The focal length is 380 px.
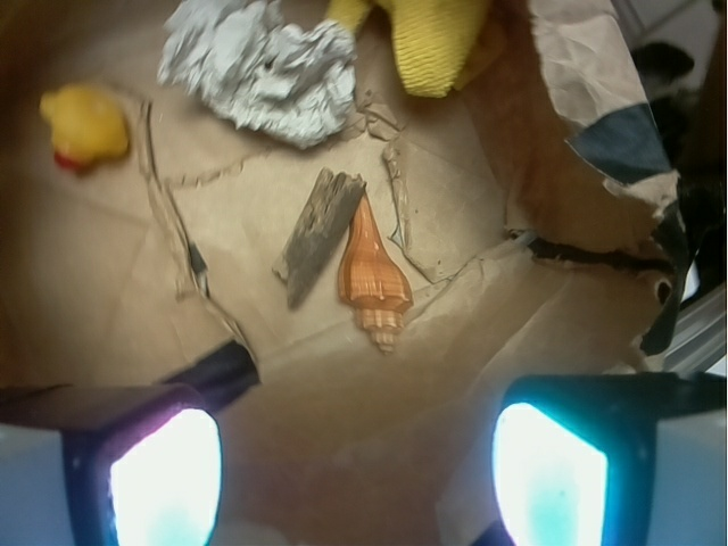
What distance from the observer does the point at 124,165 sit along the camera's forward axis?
165 mm

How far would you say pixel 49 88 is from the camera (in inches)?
6.18

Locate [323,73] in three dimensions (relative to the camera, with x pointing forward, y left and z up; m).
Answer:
(0.151, 0.009, 0.084)

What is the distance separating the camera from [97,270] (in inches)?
6.54

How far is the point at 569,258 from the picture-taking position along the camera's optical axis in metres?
0.147

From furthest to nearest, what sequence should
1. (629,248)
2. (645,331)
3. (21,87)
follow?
(21,87) > (629,248) > (645,331)

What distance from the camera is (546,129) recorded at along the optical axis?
0.171m

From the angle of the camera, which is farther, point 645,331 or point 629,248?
point 629,248

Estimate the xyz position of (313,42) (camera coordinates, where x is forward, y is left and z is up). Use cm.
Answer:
(13.5, 1.2, 8.7)

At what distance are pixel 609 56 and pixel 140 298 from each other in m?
0.195

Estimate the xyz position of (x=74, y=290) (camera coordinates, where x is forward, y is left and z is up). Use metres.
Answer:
(0.165, 0.124, -0.006)

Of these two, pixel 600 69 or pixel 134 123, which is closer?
pixel 600 69

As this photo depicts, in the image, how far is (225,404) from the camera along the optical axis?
177 mm

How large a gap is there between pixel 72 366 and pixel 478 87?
0.777ft

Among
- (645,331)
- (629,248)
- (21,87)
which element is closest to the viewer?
(645,331)

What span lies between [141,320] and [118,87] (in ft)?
0.354

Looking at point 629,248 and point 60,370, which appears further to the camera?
point 60,370

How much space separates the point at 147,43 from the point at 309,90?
0.082 metres

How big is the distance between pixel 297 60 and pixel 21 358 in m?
0.181

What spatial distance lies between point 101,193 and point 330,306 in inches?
4.61

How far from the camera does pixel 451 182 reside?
0.192 m

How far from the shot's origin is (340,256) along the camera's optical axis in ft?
0.610

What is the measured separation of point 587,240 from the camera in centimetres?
13.9
